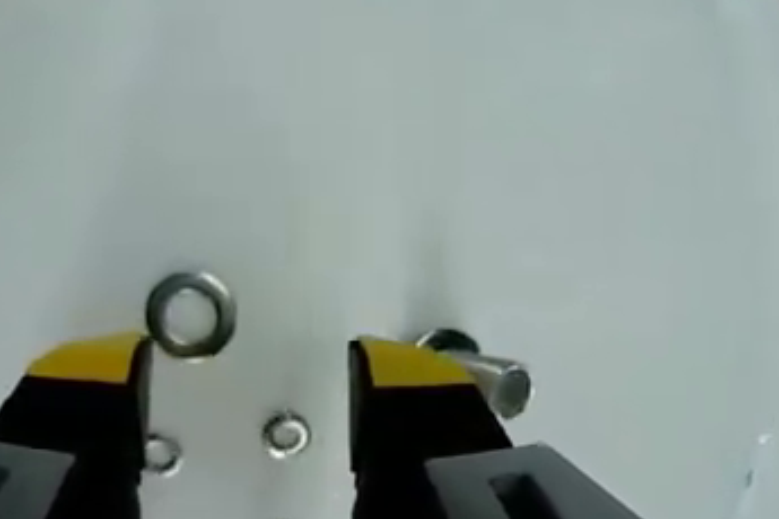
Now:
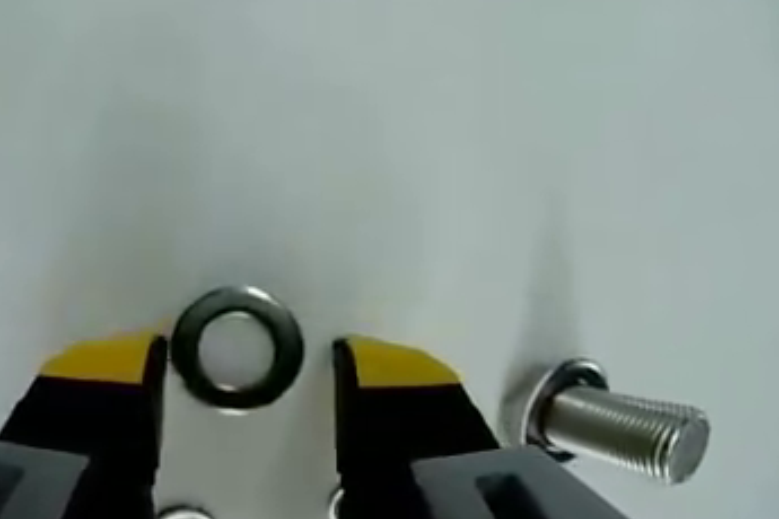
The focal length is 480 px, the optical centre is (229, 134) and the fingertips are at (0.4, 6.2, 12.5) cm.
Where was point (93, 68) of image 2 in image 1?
[86, 121]
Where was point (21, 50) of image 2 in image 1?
[32, 109]
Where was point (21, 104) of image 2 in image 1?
[34, 149]
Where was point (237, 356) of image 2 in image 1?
[189, 321]
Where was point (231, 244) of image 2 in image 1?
[186, 244]
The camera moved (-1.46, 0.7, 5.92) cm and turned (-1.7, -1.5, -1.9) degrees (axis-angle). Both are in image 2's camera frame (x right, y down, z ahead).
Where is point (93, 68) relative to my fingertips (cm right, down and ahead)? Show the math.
Same point in image 1: (86, 121)
Lens distortion: small
With the camera's turn undone = (86, 121) rotated by (1.7, 1.5, 1.9) degrees = (100, 102)
Shift in y = 102 - 68 = 34 px
Pixels from centre = 102 - 134 = -32 px
Depth = (focal length × move down - pixels from centre × move ahead) / shift = (480 × 0.7 - (-32) × 5.92) / 34 = (336 - (-189.44)) / 34 = 525.44 / 34 = 15.5 cm
Right of the camera ≈ -4.5 cm
Down from the camera ≈ -2.2 cm
From the fingertips = (right, down, depth) - fingertips = (-4.5, -2.2, 15.5) - (0.4, 6.2, 12.5) = (-4.9, -8.4, 3.0) cm
Would closing now pinch that exact spot? no
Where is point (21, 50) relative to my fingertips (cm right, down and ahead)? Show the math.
Same point in image 1: (32, 109)
Lens distortion: too large to triangulate
Depth ≈ 15.2 cm
Right of the camera ≈ -7.1 cm
Down from the camera ≈ -2.9 cm
From the fingertips = (right, down, depth) - fingertips = (-7.1, -2.9, 15.2) - (0.4, 6.2, 12.5) = (-7.5, -9.1, 2.7) cm
Would closing now pinch that exact spot? no
